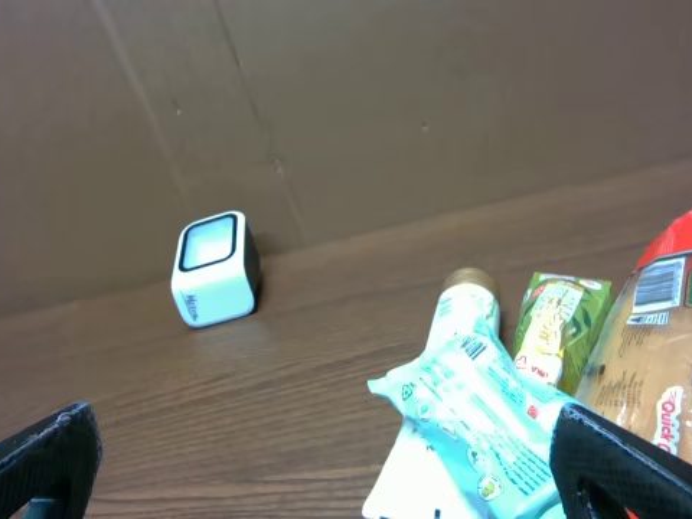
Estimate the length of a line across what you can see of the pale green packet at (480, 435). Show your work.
Actual span ~ 6.5 cm
Edges: (445, 466), (541, 382)
Apparent span = sqrt((541 - 445)**2 + (466 - 382)**2) = 128 px
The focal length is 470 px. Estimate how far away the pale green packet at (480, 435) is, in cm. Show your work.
Distance from the camera = focal length * actual span / apparent span = 470 * 6.5 / 128 = 23.9 cm
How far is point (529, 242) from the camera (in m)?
0.481
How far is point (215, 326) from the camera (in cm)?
53.3
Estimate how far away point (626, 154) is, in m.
0.548
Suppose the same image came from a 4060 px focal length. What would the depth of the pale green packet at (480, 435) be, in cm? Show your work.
Distance from the camera = focal length * actual span / apparent span = 4060 * 6.5 / 128 = 206.2 cm
